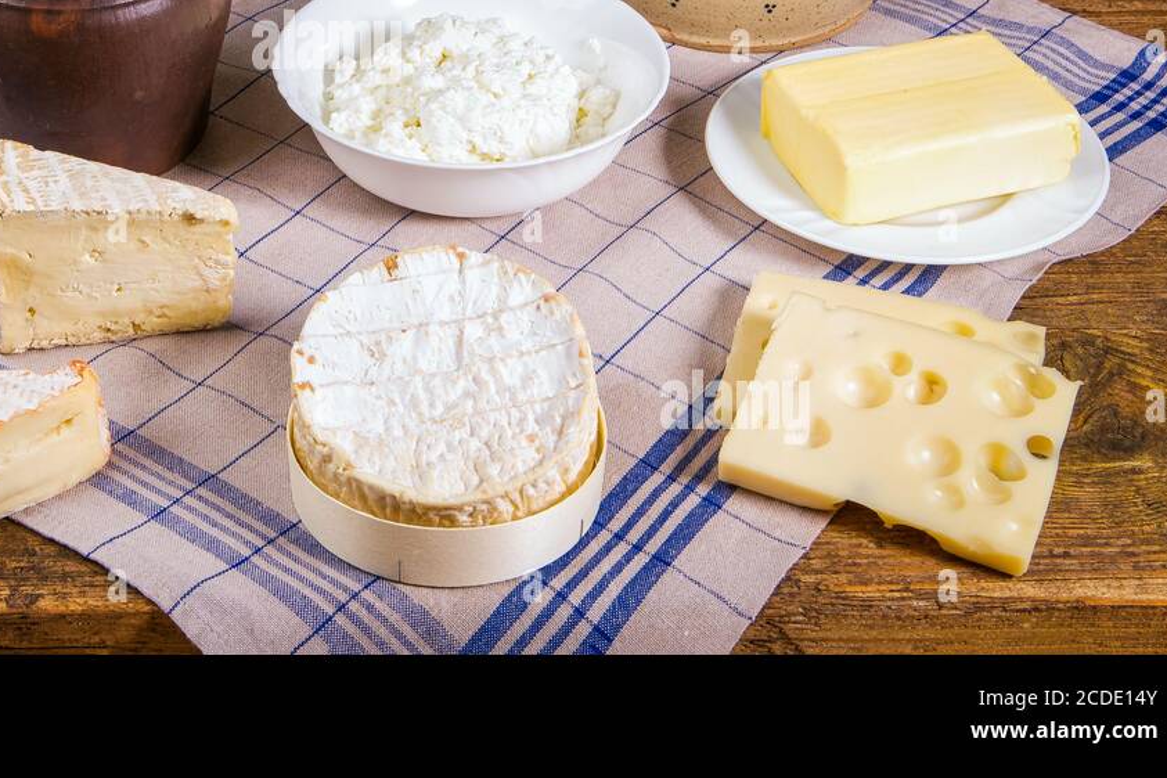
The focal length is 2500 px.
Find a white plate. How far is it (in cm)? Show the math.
Pixel: (897, 233)
Edge pixels: (710, 158), (1074, 230)
Size in pixels = sqrt((1074 - 710)^2 + (230 - 158)^2) = 371 px
Real size: about 15.3 cm
Distance = focal length * real size / size in pixels = 2500 * 15.3 / 371 = 103.1 cm
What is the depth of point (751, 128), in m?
1.087
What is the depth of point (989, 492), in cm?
91.1
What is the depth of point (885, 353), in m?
0.943
